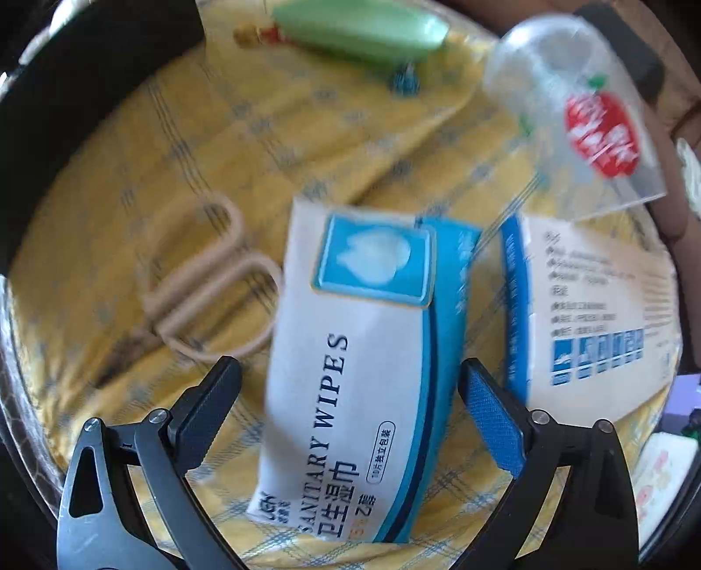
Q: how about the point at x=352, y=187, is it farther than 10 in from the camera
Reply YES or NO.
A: NO.
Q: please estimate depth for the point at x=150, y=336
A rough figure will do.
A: 5 in.
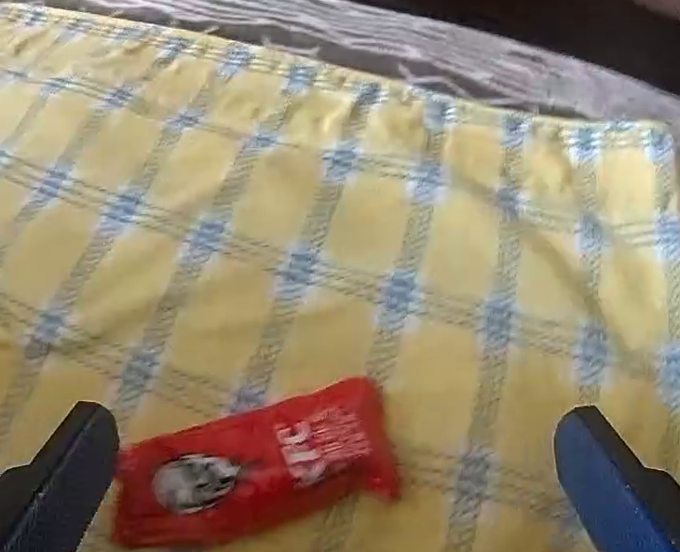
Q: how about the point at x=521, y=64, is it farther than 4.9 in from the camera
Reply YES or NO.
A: YES.
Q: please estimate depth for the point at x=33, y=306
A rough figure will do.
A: 6 in.
